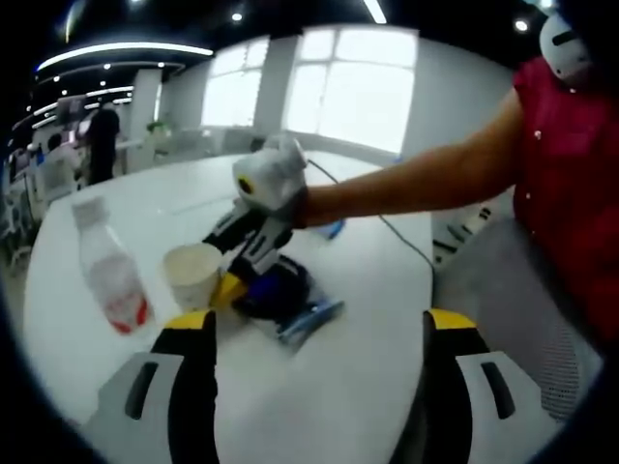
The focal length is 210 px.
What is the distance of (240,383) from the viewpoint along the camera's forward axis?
5.77 inches

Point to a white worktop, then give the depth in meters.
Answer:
(329, 359), 0.194 meters

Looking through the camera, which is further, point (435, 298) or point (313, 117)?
point (313, 117)

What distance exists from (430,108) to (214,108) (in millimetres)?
3904

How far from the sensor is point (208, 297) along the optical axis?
0.580ft

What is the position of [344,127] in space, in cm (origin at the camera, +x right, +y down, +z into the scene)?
(35.6, -131.9, 246.6)

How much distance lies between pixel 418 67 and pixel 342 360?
2.834m

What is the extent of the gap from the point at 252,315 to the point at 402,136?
2.545 metres

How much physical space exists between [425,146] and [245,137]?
2316 millimetres

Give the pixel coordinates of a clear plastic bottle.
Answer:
(110,271)

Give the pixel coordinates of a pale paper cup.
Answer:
[192,274]

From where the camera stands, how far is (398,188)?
0.770 ft

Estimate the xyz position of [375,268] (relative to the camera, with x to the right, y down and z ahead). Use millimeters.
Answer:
(109, 77, 371)

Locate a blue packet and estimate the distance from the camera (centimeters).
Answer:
(310,319), 22.5 centimeters

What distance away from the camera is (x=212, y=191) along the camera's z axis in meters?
0.582

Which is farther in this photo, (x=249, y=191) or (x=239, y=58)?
(x=239, y=58)

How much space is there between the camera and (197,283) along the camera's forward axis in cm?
16.0

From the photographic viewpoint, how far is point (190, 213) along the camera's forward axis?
43.1cm

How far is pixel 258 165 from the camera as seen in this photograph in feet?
0.639

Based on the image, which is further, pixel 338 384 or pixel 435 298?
pixel 435 298

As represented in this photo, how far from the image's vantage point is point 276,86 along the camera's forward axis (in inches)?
103.07
